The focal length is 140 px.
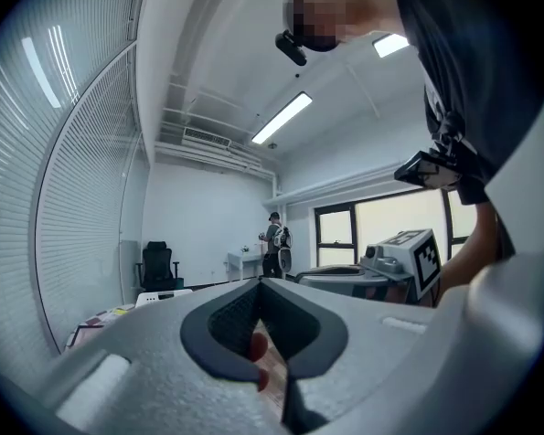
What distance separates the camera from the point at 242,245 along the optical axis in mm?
3294

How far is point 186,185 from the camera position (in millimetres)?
2578

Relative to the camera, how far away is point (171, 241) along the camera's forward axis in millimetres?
2292

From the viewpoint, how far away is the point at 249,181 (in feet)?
11.78

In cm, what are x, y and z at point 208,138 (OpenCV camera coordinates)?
(-113.9, -144.9, 214.9)

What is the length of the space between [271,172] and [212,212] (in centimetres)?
175.3

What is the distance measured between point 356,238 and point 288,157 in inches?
104.56

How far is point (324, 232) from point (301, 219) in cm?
64.0

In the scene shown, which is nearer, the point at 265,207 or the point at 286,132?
the point at 286,132

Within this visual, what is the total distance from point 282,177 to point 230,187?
1.47 metres

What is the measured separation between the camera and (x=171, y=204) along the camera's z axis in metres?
2.35

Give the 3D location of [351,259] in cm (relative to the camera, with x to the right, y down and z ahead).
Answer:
(169.5, 91.0, 269.5)

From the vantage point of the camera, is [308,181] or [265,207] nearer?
[308,181]

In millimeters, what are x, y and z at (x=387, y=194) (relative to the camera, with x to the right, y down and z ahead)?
(2166, -415, 2180)

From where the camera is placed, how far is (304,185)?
3.23m

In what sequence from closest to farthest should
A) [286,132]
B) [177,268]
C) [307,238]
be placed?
[177,268], [286,132], [307,238]

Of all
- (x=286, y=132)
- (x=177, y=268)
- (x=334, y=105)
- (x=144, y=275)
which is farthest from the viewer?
(x=286, y=132)

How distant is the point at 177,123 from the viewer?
77.08 inches

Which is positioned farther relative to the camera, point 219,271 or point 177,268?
point 219,271

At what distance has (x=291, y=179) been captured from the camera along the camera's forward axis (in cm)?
354.9

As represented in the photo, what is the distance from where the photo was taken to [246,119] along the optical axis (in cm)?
234.4

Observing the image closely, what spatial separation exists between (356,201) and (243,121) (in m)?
2.84

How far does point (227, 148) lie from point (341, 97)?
94.87 inches
